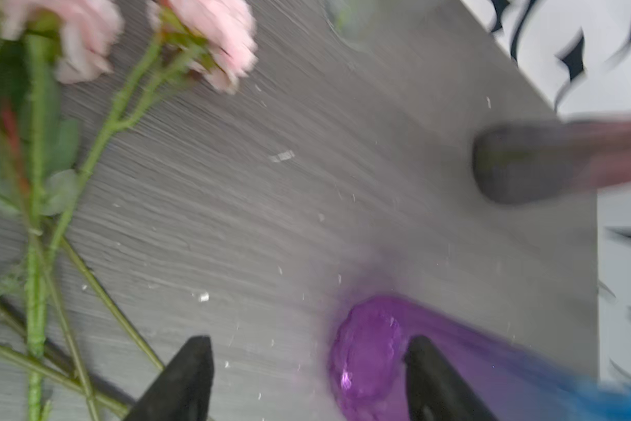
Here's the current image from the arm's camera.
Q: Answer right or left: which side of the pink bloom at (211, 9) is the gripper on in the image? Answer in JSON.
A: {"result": "right"}
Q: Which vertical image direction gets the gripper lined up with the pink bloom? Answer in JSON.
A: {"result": "up"}
